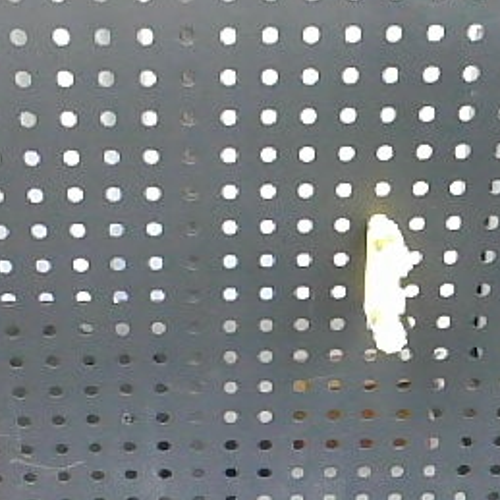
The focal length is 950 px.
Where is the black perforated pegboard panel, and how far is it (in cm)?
(68, 296), 40.8 cm
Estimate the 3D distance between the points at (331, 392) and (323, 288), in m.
0.053
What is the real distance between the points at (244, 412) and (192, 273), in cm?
7.3
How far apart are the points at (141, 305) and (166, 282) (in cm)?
1.6
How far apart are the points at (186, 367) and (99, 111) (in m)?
0.122
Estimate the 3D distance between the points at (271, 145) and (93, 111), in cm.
7.2
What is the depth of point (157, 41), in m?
0.362
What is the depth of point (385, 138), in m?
0.382
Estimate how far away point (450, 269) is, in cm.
40.8
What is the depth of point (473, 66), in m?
0.371
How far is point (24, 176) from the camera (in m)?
0.382
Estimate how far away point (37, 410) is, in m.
0.433
